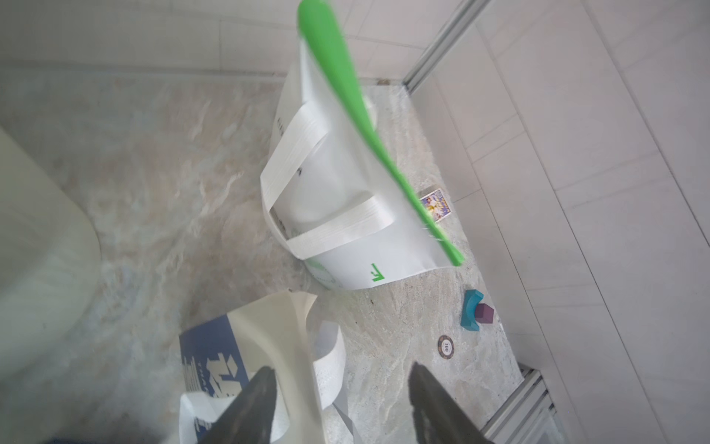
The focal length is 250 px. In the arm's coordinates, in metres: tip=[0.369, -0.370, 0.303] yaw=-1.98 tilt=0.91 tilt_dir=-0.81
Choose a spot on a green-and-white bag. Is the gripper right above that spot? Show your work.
Green-and-white bag: at (346, 215)
Going straight down, the gripper lands at: (250, 341)
Error right in the picture ≈ 0.044 m
Error up in the picture ≈ 0.103 m
Picture right, in the arm's axes = (cos(yaw), sin(yaw)) = (cos(-1.98), sin(-1.98)) = (-0.398, -0.917)
Picture up, in the arm's axes = (-sin(yaw), cos(yaw)) = (0.917, -0.398)
Move = error right × picture right + error up × picture up = 0.044 × (-0.398, -0.917) + 0.103 × (0.917, -0.398) = (0.077, -0.081) m
Goal = tip + move = (0.369, -0.370) + (0.077, -0.081) = (0.446, -0.451) m
Distance to move = √(0.077² + (-0.081)²) = 0.112 m
Lined up (within 0.02 m)? 0.112 ≥ 0.02, so no
